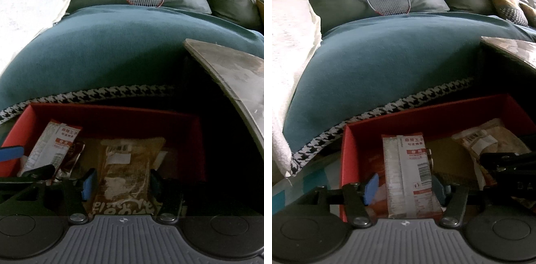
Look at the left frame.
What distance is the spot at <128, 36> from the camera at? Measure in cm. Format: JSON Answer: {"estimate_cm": 19.7}
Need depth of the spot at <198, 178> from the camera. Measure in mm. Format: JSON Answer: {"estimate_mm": 149}
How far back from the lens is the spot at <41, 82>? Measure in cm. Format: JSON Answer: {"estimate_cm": 20.4}
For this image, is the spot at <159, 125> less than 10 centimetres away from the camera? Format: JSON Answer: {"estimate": false}
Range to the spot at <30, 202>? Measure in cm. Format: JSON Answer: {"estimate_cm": 5.7}
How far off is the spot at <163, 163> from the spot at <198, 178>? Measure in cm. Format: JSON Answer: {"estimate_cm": 7.8}
